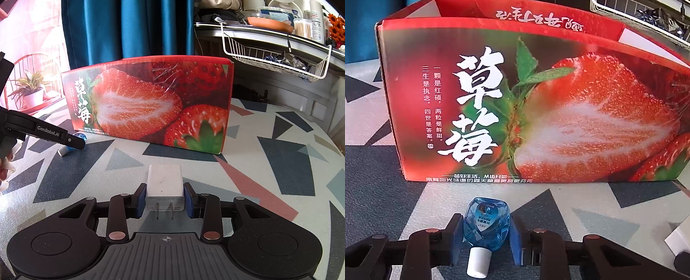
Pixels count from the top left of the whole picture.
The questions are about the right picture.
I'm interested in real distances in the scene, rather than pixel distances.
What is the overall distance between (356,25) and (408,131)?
12.53 inches

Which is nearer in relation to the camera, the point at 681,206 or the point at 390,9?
the point at 681,206

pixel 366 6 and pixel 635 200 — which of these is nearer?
pixel 635 200

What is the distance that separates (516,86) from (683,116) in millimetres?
149

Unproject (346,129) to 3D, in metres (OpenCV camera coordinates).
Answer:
(-0.178, -0.015, 0.210)

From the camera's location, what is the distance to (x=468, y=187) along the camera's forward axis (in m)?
0.181

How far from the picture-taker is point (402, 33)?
0.354ft

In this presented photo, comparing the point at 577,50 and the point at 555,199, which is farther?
the point at 555,199

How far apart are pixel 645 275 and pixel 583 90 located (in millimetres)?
112

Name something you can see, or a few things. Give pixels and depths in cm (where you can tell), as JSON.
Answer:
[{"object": "open red strawberry box", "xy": [554, 106], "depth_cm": 15.1}, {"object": "small blue bottle", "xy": [486, 219], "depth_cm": 13.2}, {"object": "charger", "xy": [689, 237]}]

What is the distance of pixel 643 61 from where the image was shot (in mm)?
139

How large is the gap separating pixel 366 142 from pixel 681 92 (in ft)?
0.917

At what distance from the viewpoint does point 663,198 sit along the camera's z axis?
0.690 feet

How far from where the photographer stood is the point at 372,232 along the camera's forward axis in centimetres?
13.3

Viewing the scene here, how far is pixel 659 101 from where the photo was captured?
16.0cm

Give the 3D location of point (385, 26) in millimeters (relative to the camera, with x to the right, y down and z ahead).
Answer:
(-66, -62, 103)

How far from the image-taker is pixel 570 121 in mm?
161

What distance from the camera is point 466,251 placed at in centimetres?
13.5
